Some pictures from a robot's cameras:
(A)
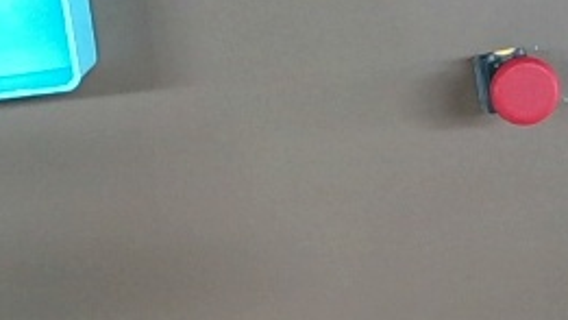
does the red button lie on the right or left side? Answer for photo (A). right
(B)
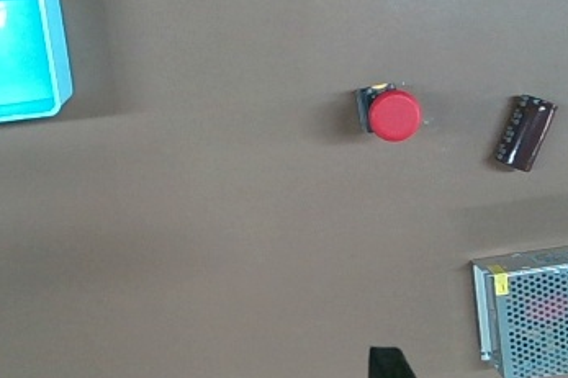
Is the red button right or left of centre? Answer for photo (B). right
